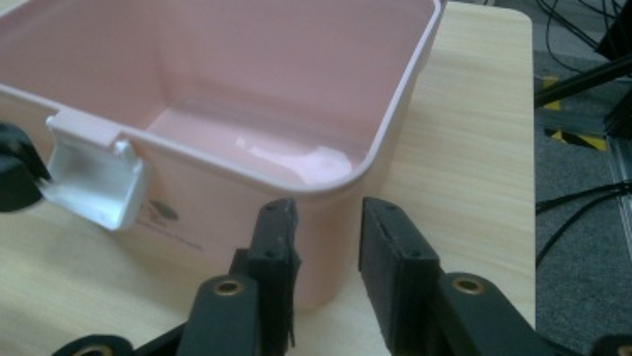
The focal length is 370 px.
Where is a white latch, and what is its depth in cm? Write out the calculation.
Position in the image: (95, 182)
Edges: (53, 148), (144, 194)
Size in the image = √((144 − 53)² + (194 − 148)²) = 102 px
Real size ≈ 4.6 cm
Depth = focal length × real size / size in the image = 370 × 4.6 / 102 = 16.7 cm
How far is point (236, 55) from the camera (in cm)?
29.7
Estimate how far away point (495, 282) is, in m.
0.236
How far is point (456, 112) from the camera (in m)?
0.327
